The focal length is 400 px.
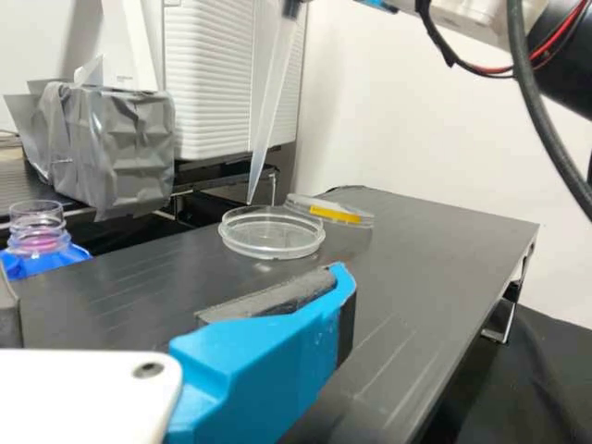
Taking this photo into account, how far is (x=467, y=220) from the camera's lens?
47.9cm

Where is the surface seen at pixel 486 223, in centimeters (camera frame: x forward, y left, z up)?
(47.2, -22.0, -0.1)

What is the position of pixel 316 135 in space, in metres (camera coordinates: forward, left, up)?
(0.768, -0.039, 0.166)

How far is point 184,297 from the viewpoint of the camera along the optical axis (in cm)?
25.8

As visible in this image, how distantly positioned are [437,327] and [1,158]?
25.80 inches

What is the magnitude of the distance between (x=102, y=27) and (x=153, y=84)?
129 mm

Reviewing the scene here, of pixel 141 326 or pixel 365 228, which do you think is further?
pixel 365 228

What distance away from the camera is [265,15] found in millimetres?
558

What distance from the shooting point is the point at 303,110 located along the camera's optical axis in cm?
76.7

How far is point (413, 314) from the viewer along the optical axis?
25.9 cm

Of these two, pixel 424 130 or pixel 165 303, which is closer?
pixel 165 303

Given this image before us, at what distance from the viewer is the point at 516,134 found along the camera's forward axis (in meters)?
0.613

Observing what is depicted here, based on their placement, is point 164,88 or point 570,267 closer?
point 164,88

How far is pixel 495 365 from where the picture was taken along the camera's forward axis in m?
0.469

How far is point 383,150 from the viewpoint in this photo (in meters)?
0.717

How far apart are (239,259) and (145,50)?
239 millimetres

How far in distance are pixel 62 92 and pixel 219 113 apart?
16.8 cm
